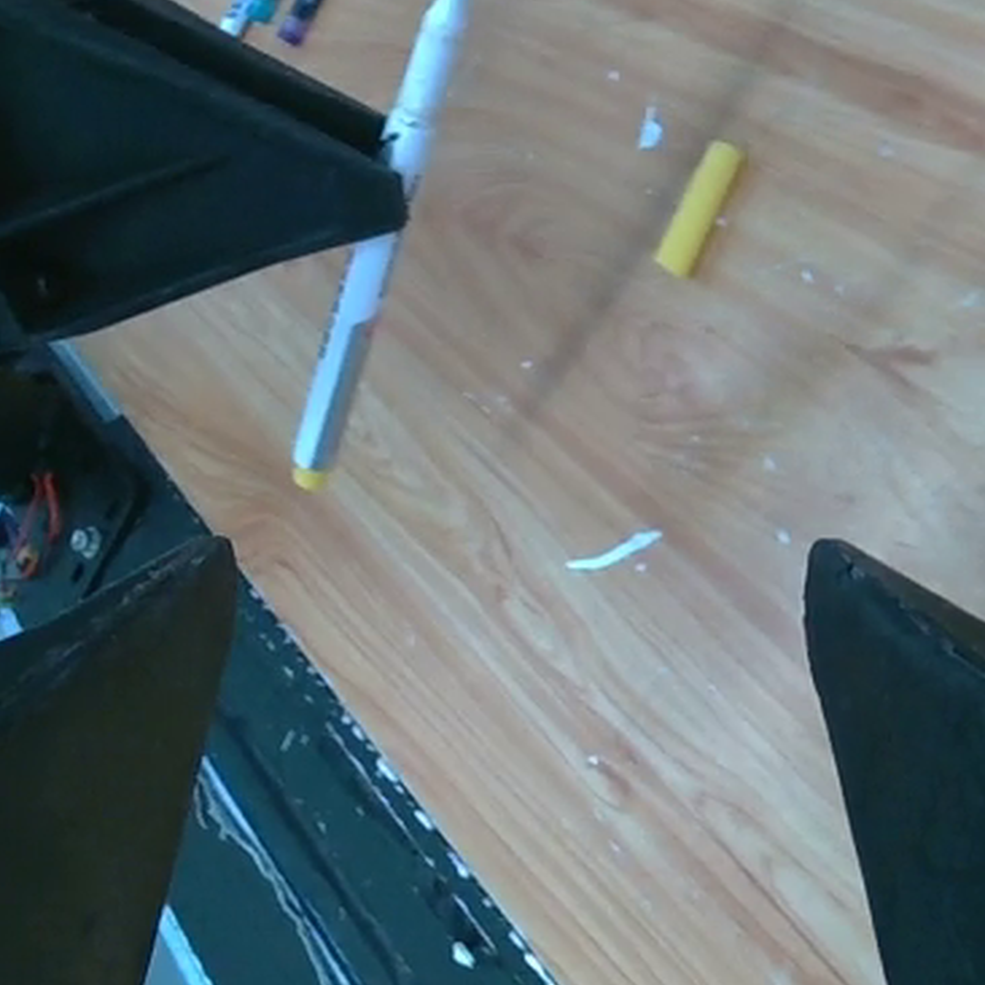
Project the fingertip-to-white pen located at (410, 127) vector onto the approach axis: how long is it? Answer in millimeters.
94
Must the jaws be moved left so they line up with the yellow cap located at (709, 187)? True or false?
false
Report the distance the yellow cap located at (709, 187) lies ahead of the fingertips along the gripper's heading. Answer in millimeters.
177
How far do I shift left or right to line up with the white pen located at (410, 127)? Answer in millimeters.
16 to the left
